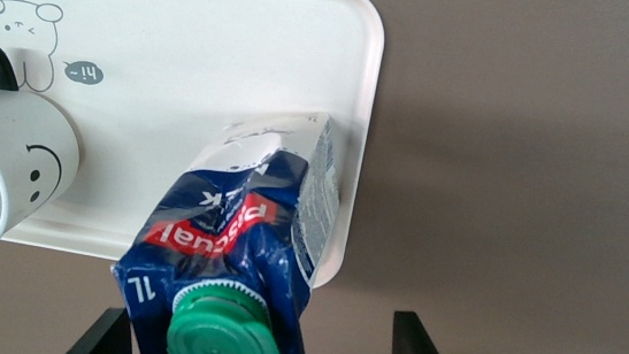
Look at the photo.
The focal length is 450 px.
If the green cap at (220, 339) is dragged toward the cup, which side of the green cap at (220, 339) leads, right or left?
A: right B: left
B: left
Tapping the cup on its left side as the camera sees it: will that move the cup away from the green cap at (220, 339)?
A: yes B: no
B: no
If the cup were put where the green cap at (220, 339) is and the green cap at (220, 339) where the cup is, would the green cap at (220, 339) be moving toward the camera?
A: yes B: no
B: no
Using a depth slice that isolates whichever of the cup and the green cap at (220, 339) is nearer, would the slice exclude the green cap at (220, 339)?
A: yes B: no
B: no
